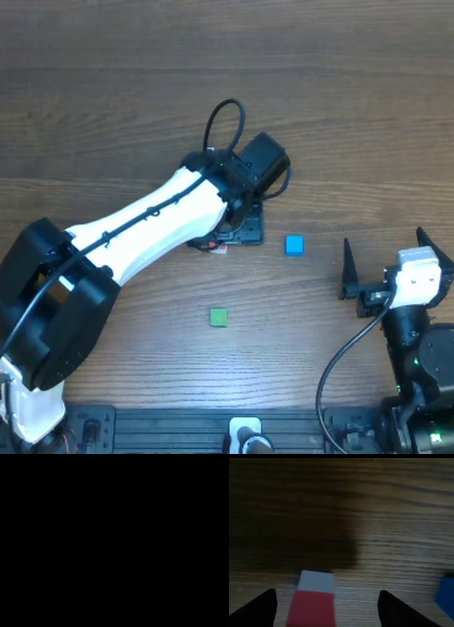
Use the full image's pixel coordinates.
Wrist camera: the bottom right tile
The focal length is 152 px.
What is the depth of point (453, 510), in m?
0.11
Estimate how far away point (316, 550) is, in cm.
12.0
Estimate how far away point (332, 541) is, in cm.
11.7
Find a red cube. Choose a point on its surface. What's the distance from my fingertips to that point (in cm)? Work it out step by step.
Where the fingertips would meet: at (325, 599), depth ≈ 9.6 cm
Red cube: at (311, 608), depth ≈ 8.6 cm
Forward = object depth - fingertip depth = 8.6 - 9.6 = -1.0 cm
Right of the fingertips ≈ -0.8 cm
Down from the fingertips ≈ 0.1 cm
Straight-line distance = √(forward² + right² + down²) = √((-1.0)² + (-0.8)² + 0.1²) = 1.3 cm
